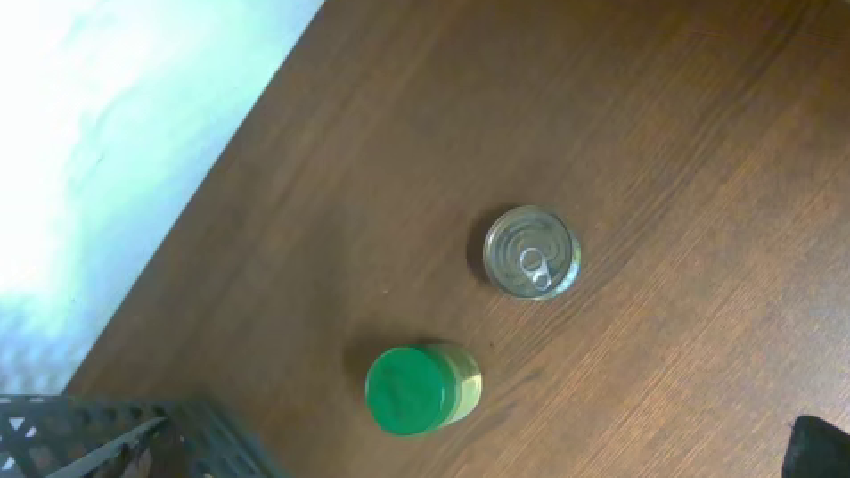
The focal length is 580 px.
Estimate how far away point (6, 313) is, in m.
0.553
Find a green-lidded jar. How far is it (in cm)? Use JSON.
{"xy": [421, 382], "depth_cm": 42.3}
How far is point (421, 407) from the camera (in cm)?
42.2
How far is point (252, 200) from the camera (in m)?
0.607
